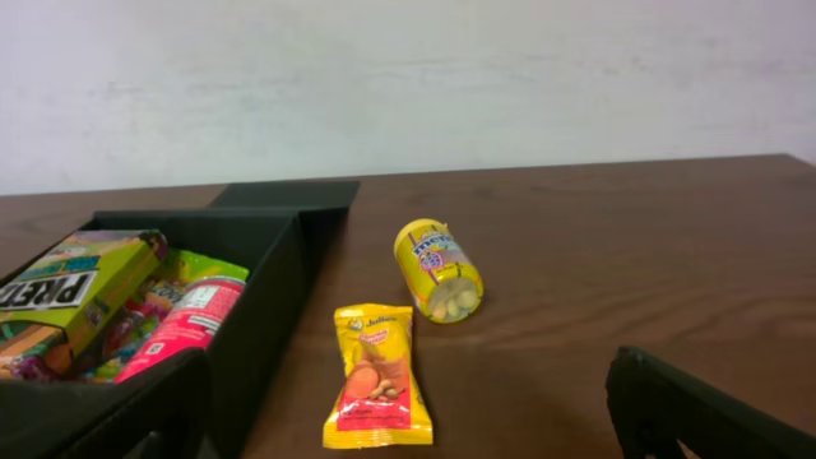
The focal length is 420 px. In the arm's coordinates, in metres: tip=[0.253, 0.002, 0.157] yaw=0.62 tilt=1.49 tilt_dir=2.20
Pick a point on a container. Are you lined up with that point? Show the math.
Container: pixel (274, 332)
Spot straight below the gripper: below the image
Error right in the image ≈ -0.114 m
Error up in the image ≈ 0.170 m
Image right, in the arm's axes = (cos(yaw), sin(yaw)) = (cos(0.62), sin(0.62)) = (0.814, 0.581)
Image up, in the arm's axes = (-sin(yaw), cos(yaw)) = (-0.581, 0.814)
Move = error right * image right + error up * image up = -0.114 * (0.814, 0.581) + 0.170 * (-0.581, 0.814) = (-0.192, 0.072) m
Target = tip + move = (0.253, 0.002) + (-0.192, 0.072) = (0.061, 0.074) m
Distance to move = sqrt((-0.192)^2 + 0.072^2) = 0.205 m
Lined up (within 0.02 m)? 0.205 >= 0.02, so no
